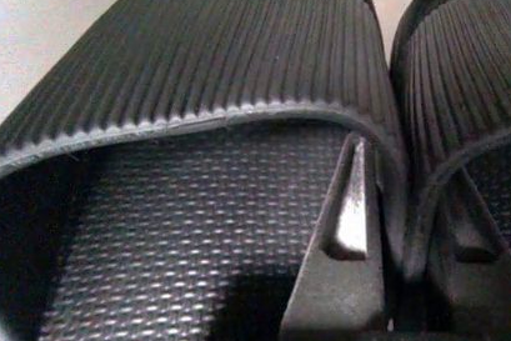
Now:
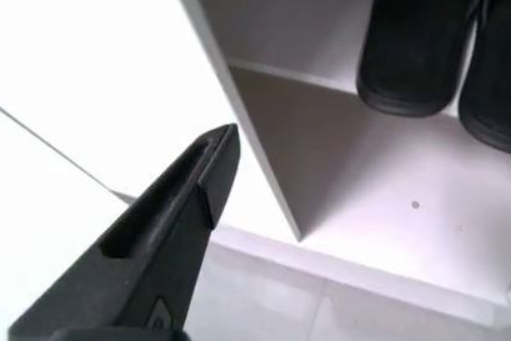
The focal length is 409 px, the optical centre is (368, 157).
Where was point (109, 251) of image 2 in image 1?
on the gripper
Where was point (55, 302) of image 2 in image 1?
on the gripper
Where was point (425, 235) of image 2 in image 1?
out of view
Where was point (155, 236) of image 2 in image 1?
on the gripper
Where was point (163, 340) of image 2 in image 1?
on the gripper
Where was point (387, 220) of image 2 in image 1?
out of view
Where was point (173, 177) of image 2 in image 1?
on the gripper
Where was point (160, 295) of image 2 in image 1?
on the gripper
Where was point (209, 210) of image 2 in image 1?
on the gripper
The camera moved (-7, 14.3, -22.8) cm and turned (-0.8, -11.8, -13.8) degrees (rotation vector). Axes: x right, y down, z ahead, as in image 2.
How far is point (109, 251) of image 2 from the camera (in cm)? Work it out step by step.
In image 1: it moves with the camera, so can't triangulate
Depth by eye: about 7.7 cm
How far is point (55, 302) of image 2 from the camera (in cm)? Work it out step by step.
In image 1: it moves with the camera, so can't triangulate
Depth by eye: about 6.5 cm
